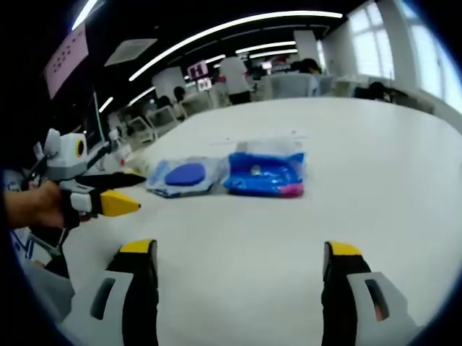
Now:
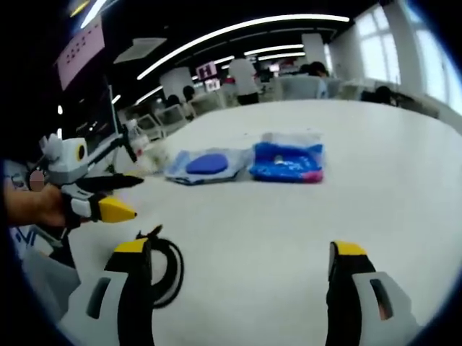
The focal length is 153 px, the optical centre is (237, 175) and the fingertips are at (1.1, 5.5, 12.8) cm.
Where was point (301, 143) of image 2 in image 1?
[280, 152]
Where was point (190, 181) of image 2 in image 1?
[168, 193]
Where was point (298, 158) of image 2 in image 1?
[277, 169]
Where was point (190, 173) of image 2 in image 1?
[168, 184]
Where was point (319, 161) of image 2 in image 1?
[300, 171]
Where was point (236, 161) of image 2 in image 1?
[213, 171]
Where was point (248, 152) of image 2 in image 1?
[224, 162]
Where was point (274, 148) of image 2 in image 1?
[250, 158]
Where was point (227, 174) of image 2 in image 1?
[203, 186]
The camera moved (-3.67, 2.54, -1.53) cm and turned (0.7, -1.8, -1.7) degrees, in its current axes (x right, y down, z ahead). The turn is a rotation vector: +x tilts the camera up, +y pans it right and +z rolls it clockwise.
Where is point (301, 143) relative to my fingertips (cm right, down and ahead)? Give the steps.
In image 1: (280, 152)
Lens distortion: too large to triangulate
Depth by eye ≈ 26.8 cm
Right of the camera ≈ 12.0 cm
Down from the camera ≈ -6.0 cm
Offset = (right, down, depth) − fingertips = (12.0, -6.0, 26.8) − (1.1, 5.5, 12.8) = (10.9, -11.5, 14.0) cm
Would closing now pinch that exact spot? no
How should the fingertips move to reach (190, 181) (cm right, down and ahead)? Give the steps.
In image 1: (168, 193)
Lens distortion: too large to triangulate
Depth by eye ≈ 31.3 cm
Right of the camera ≈ -10.1 cm
Down from the camera ≈ 1.3 cm
Offset = (right, down, depth) − fingertips = (-10.1, 1.3, 31.3) − (1.1, 5.5, 12.8) = (-11.2, -4.2, 18.5) cm
Would closing now pinch that exact spot? no
